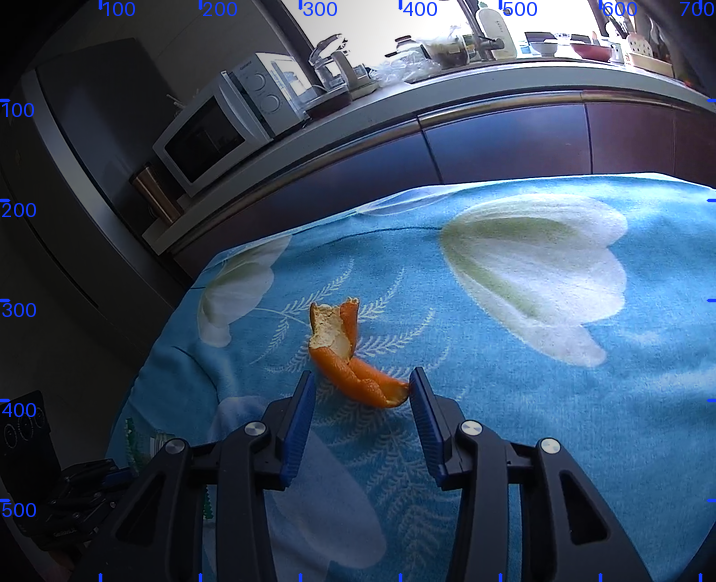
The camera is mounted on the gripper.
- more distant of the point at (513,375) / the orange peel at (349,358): The orange peel at (349,358).
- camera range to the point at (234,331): 0.237m.
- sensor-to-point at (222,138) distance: 0.561m.
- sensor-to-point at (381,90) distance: 0.537m.
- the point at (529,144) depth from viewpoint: 0.355m.
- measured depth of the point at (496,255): 0.151m.
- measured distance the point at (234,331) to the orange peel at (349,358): 0.142m.
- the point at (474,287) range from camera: 0.148m.
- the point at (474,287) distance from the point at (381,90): 0.673m.
